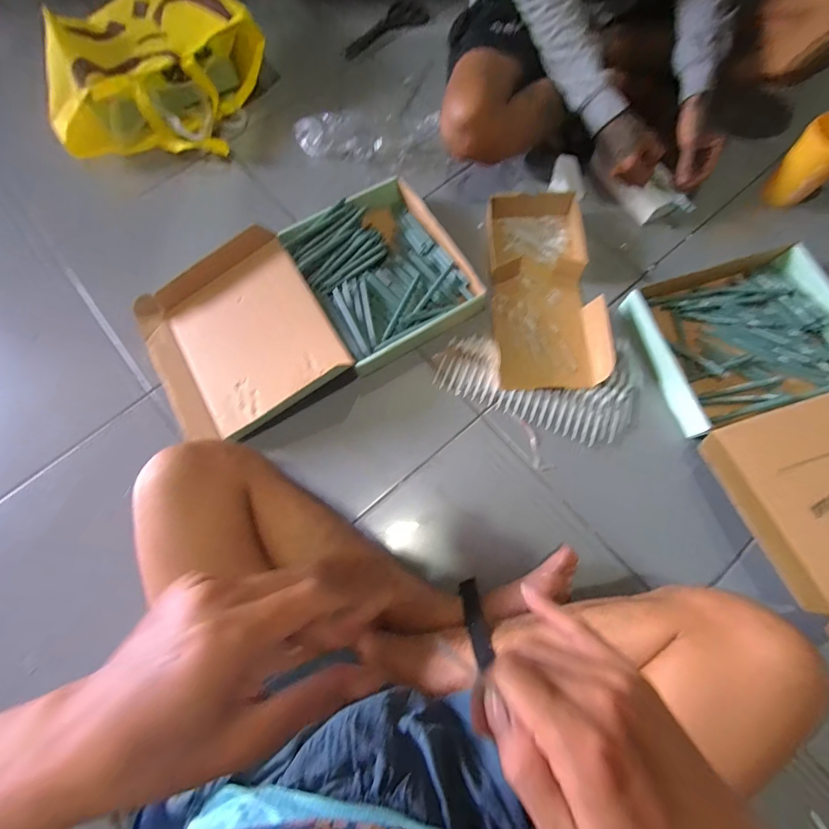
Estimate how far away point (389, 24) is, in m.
0.91
